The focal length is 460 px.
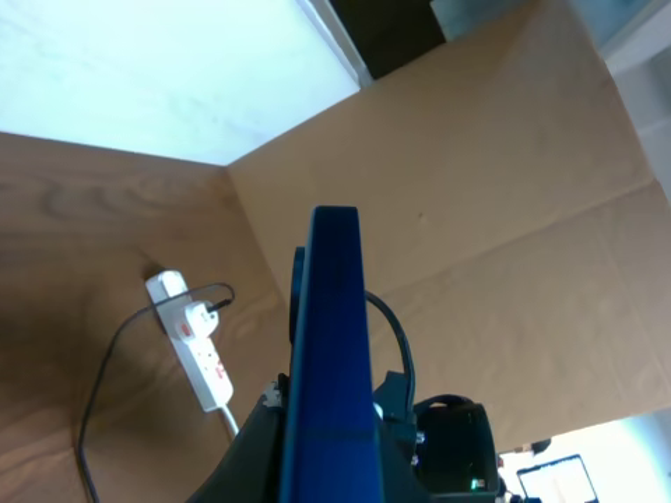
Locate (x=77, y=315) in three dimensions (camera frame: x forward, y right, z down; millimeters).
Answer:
(500, -291, 72)

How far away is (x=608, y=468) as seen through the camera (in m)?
3.19

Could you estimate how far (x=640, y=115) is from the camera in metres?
3.10

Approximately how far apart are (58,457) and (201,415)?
229mm

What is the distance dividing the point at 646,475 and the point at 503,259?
10.598 feet

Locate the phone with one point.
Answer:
[332,350]

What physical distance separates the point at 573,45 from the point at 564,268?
1.324 ft

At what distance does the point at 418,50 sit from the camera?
0.88 meters

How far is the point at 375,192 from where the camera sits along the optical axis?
96.2cm

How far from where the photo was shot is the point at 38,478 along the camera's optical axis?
38.9cm

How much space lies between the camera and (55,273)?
1.622 ft

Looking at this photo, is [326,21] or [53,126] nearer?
[53,126]

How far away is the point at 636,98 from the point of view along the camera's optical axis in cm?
309.6

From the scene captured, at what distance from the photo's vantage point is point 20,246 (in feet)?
1.53

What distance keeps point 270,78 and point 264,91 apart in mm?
37

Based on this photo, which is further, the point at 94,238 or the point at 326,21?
the point at 326,21

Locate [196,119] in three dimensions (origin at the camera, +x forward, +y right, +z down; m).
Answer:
(0.728, -0.226, -0.214)

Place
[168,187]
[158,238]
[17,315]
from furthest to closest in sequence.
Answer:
[168,187] > [158,238] > [17,315]
